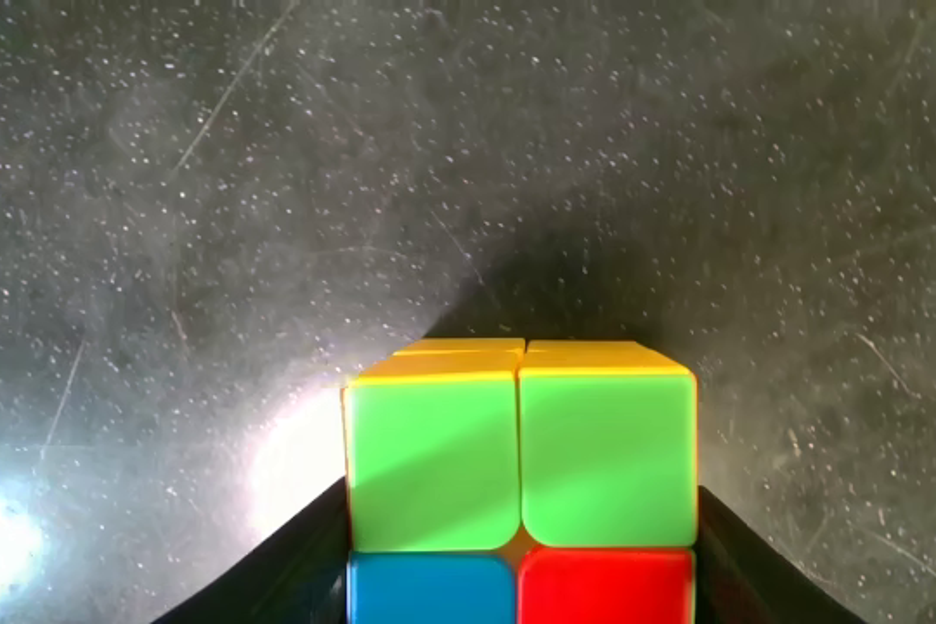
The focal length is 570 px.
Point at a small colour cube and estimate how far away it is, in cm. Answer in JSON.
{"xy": [408, 588], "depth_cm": 8.1}
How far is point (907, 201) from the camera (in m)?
0.126
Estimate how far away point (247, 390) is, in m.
0.134
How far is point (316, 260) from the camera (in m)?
0.131
